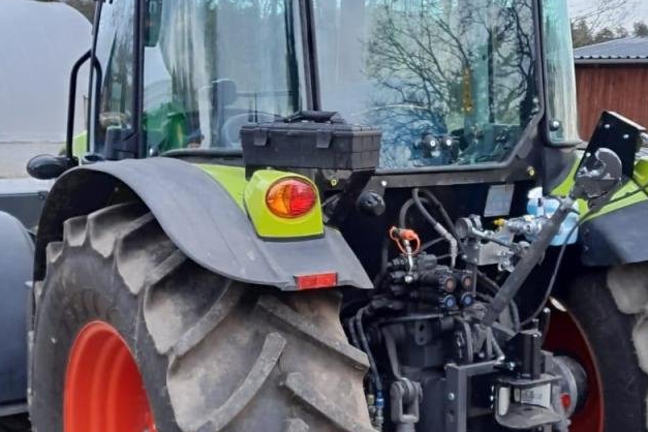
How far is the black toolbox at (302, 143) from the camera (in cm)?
239.1
